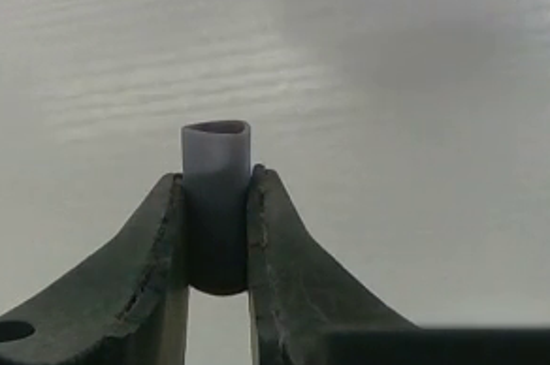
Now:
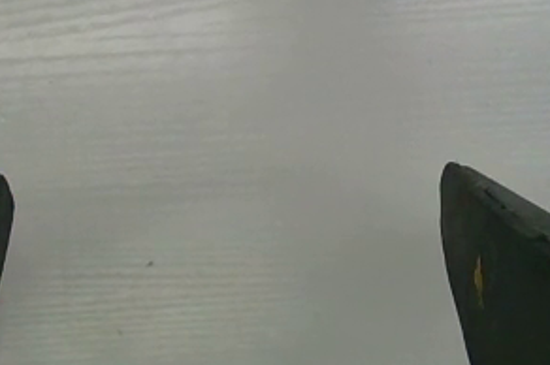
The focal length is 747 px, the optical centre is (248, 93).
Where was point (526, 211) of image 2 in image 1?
on the gripper
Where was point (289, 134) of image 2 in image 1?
hidden
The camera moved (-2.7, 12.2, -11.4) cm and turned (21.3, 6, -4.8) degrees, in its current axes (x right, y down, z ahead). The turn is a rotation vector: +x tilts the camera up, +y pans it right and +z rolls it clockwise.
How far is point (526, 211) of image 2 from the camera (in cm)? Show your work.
In image 1: it moves with the camera, so can't triangulate
Depth by eye ≈ 11.4 cm
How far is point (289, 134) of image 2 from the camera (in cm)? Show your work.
In image 1: hidden, so can't triangulate
Depth by eye ≈ 29.6 cm
